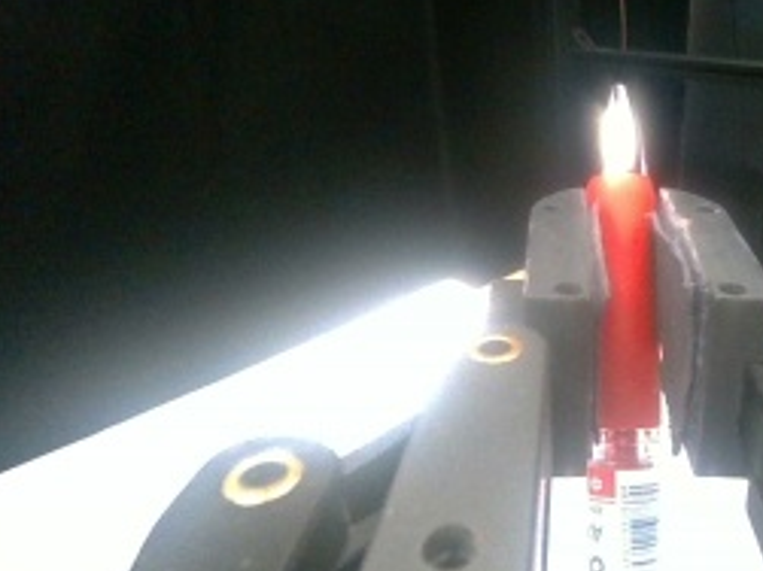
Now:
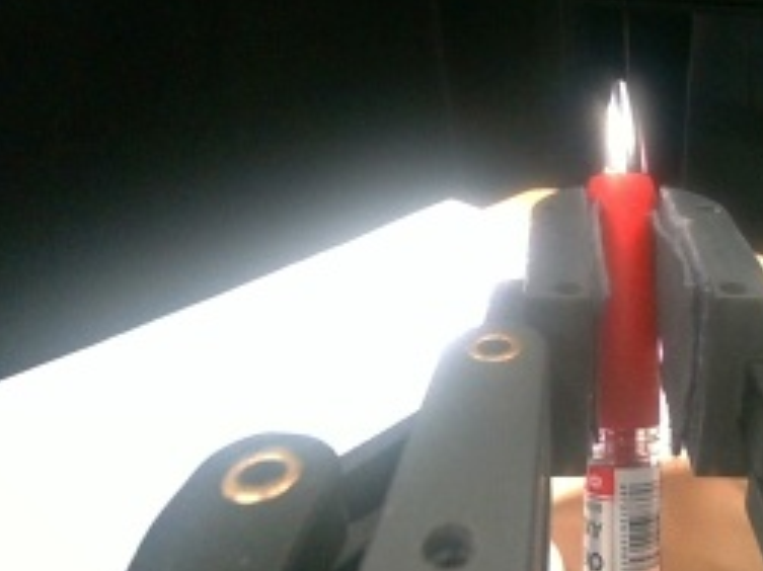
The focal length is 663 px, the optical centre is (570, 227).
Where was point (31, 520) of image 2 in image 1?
out of view
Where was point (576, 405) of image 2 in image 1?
on the gripper
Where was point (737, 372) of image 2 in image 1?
on the gripper
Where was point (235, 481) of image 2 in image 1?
on the gripper
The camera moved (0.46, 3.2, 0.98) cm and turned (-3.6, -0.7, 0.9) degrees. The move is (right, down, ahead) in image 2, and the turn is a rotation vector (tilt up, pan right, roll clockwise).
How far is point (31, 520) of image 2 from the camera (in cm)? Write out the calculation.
Match in image 1: out of view, so can't triangulate
Depth ≈ 27.4 cm
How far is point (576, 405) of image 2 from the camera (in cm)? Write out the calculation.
Match in image 1: it moves with the camera, so can't triangulate
Depth ≈ 7.8 cm
